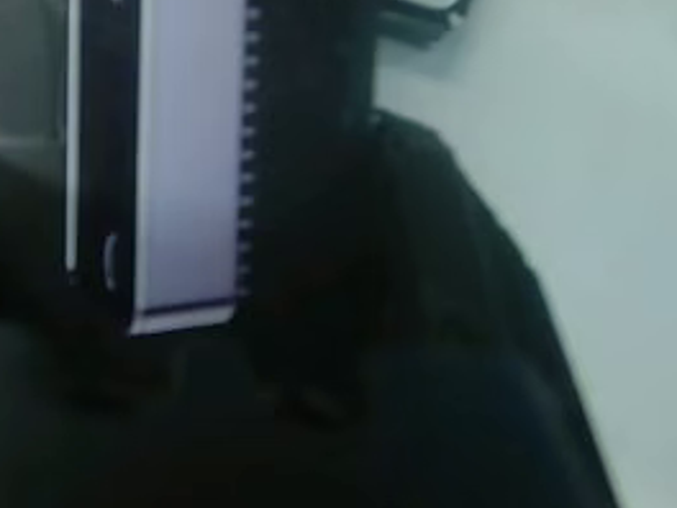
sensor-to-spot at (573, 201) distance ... 0.20 metres
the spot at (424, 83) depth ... 0.19 metres
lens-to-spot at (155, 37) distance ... 0.08 metres
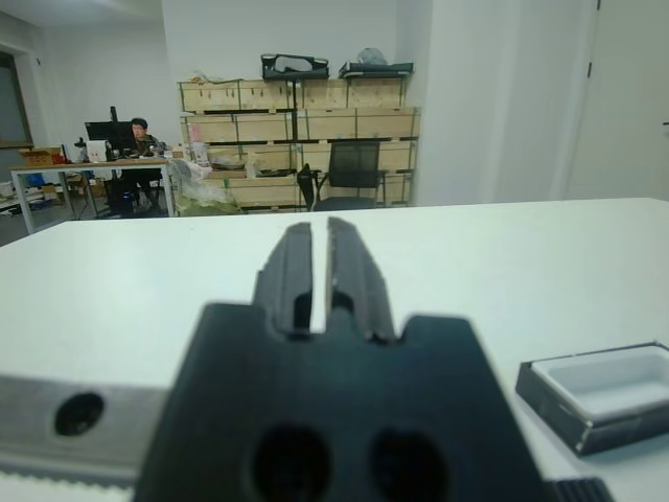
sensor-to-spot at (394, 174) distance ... 2.40 metres
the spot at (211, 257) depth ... 0.45 metres
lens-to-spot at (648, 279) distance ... 0.32 metres
